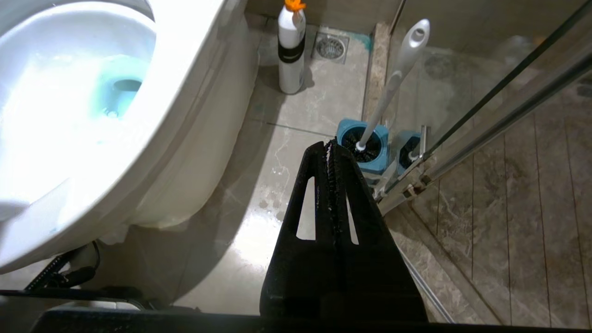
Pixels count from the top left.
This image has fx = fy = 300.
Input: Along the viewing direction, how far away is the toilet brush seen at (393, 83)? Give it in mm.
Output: Roughly 397 millimeters from the viewpoint.
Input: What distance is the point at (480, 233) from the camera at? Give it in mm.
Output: The camera is 672 millimeters from the point at (480, 233).
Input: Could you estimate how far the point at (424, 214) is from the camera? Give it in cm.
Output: 68.6 centimeters from the camera.
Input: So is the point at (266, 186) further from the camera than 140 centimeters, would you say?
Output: Nope.
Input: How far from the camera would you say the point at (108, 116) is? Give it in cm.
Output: Approximately 54.0 centimeters.
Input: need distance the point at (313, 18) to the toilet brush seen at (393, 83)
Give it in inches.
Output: Looks like 23.4 inches.
